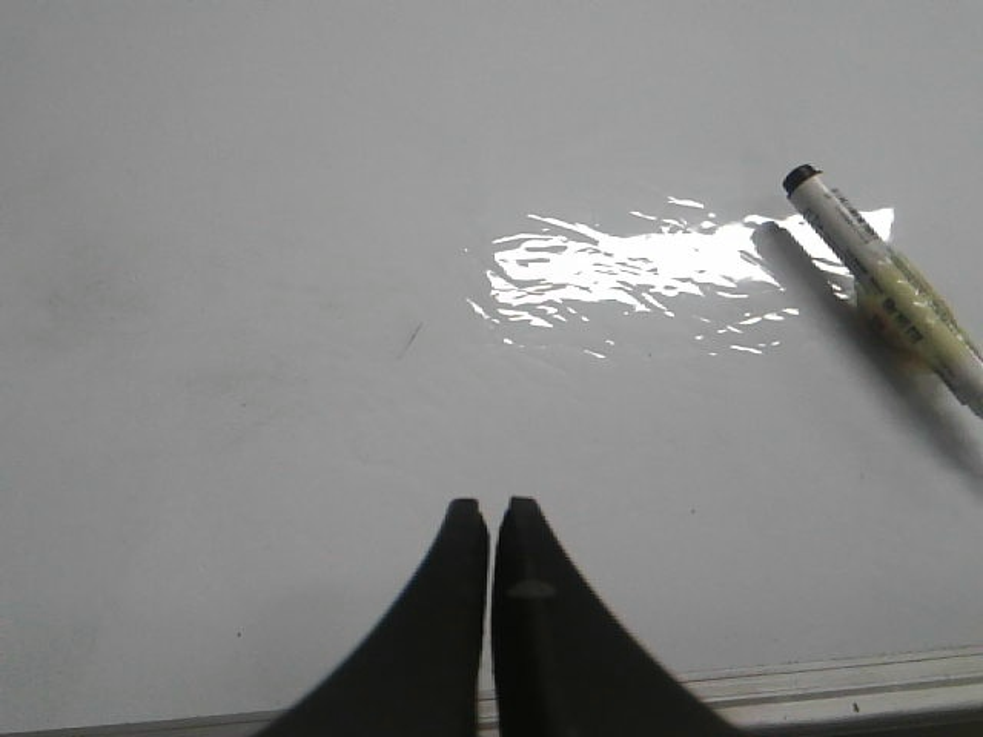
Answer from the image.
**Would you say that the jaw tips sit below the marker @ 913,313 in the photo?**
Yes.

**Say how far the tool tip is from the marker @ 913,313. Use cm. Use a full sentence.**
Right now, the marker @ 913,313 is 22.1 centimeters from the gripper tips.

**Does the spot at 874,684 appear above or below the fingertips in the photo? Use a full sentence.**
In the photo, the spot at 874,684 is below the fingertips.

